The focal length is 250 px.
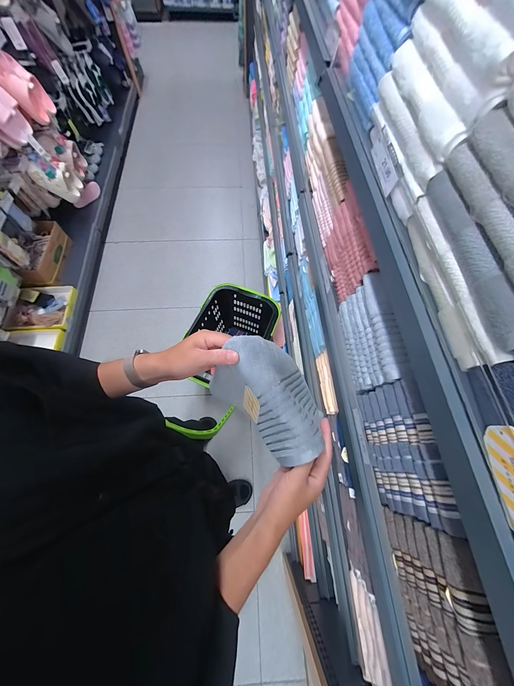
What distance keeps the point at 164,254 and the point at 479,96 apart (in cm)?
189.6

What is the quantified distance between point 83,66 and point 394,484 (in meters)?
2.923

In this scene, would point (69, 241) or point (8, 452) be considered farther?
point (69, 241)

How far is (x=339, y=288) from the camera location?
1.920 ft

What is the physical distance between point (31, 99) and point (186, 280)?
113.3cm

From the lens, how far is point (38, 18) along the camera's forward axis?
1.339 meters

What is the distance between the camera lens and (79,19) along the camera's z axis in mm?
1605

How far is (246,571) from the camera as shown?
0.993 ft

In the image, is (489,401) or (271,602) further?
(271,602)

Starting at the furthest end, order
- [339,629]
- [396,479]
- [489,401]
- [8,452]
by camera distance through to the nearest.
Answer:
[339,629] → [396,479] → [489,401] → [8,452]

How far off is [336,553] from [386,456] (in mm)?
516

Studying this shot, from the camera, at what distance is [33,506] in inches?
7.65

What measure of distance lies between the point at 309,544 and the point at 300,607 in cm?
20.5

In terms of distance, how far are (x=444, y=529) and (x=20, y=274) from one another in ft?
6.508

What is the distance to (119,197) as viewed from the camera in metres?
2.020

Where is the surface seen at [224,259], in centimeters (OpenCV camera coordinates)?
(-24.8, -63.8, 187.7)

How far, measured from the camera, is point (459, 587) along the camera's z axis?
0.917ft

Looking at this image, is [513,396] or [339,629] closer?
[513,396]

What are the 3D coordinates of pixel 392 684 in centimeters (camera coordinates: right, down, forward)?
(24.5, 61.8, 44.4)

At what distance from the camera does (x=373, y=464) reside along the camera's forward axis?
449 mm

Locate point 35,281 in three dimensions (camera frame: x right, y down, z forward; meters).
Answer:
(-1.291, -0.359, 1.430)

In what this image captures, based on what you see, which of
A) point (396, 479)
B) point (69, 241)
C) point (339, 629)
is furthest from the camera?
point (69, 241)

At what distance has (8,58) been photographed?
111.1 centimetres
